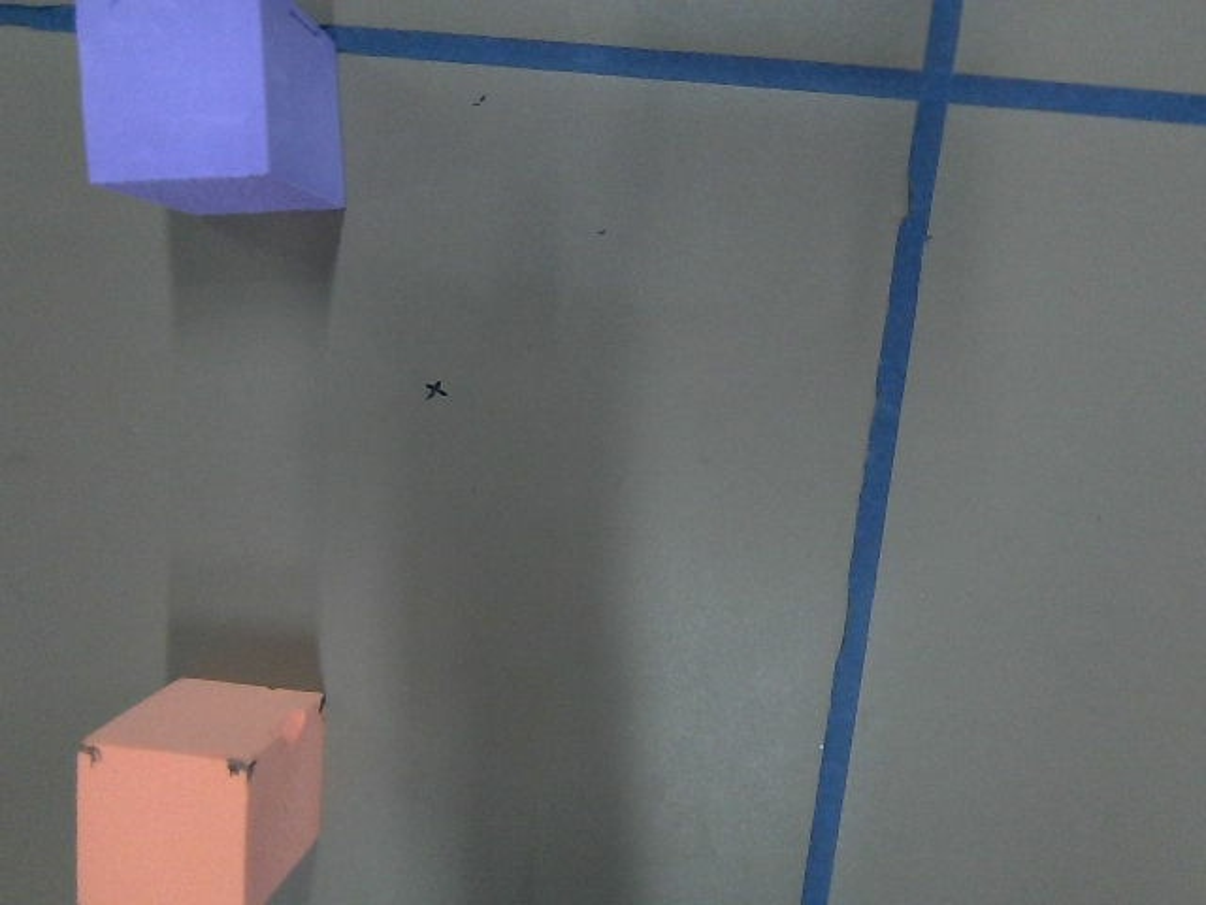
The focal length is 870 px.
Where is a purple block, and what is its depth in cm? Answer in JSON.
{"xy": [211, 95], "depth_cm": 26.4}
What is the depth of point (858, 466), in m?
0.32
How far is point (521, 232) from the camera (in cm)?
31.9
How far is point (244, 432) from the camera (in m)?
0.34
